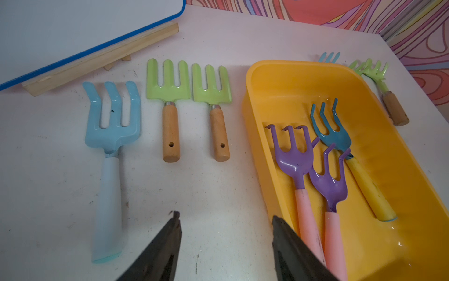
Q1. If the pink handle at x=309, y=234 tows the light blue hand rake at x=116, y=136 behind it, which way is the pair heading in the image, right or left?
A: right B: left
A1. A

Q2. I want to add a text label beside the pink handle on its side away from the gripper. Should it go to the right or left of the pink handle?
A: right B: left
A2. A

Q3. If you index the photo as a matrix with rows counted from the top, does the light blue hand rake sit in an earlier row than the pink handle?
A: yes B: no
A3. A

Q4. Which direction, right or left, do you sweep the light blue hand rake to get it farther from the gripper, as the camera sees it?
A: right B: left
A4. B

